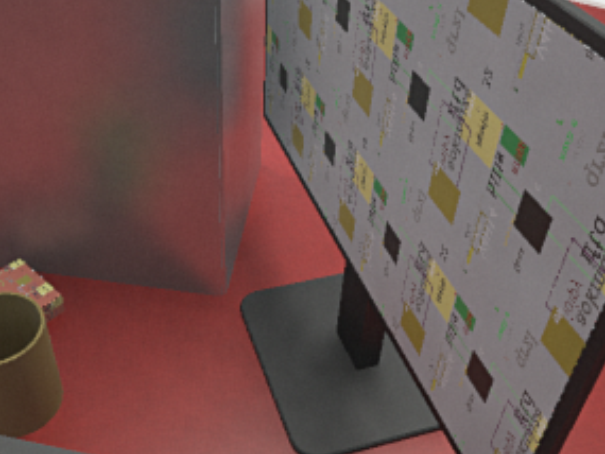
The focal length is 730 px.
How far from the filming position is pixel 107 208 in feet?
2.519

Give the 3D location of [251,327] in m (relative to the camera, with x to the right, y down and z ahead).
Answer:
(-0.056, 0.109, 0.791)

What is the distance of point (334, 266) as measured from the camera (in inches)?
34.85

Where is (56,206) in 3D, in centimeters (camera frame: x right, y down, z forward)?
(-26.9, -2.2, 77.4)

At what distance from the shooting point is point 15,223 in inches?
31.44

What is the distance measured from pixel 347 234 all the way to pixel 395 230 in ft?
0.358

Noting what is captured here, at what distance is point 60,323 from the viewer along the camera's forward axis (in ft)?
2.593

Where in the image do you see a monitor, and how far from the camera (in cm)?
(453, 179), 47.6 cm

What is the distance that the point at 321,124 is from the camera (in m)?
0.688

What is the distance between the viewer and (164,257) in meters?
0.806

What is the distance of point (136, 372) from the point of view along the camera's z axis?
74.9 centimetres

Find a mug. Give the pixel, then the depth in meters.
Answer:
(9, 385), 0.632 meters

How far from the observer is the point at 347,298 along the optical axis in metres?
0.742
